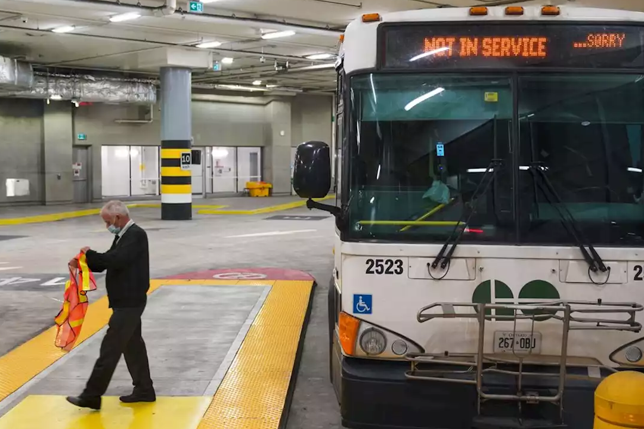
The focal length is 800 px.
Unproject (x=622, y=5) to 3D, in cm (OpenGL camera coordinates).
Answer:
(615, 428, -1642)

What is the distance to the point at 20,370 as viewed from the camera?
732 cm

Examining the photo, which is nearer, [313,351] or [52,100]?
[313,351]

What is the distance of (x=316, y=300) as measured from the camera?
11444mm

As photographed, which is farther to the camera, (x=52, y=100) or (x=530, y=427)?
(x=52, y=100)

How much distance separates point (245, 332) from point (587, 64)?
5.14 metres

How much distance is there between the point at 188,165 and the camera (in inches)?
967

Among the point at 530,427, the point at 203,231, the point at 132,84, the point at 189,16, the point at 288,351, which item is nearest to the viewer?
the point at 530,427

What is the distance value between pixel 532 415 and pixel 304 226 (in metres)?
18.2

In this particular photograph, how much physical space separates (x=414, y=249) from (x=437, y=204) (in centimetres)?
32

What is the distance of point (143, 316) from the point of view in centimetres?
970

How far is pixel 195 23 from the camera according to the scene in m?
19.0

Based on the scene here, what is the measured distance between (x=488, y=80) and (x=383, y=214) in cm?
107

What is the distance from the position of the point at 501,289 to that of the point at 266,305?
18.9 ft

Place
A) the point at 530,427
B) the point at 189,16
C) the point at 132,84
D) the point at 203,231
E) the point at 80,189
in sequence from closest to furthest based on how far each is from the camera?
the point at 530,427 → the point at 189,16 → the point at 203,231 → the point at 132,84 → the point at 80,189

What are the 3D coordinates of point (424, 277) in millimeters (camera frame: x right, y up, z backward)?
(629, -391, -4918)

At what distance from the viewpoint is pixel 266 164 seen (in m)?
38.8

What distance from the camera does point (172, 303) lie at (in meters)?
10.5

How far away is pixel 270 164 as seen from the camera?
127 ft

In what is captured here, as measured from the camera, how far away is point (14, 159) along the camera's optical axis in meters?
30.1

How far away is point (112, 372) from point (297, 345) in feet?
8.31

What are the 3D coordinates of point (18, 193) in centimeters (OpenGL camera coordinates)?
(-1151, 78, -3043)

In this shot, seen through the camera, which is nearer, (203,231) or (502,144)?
(502,144)
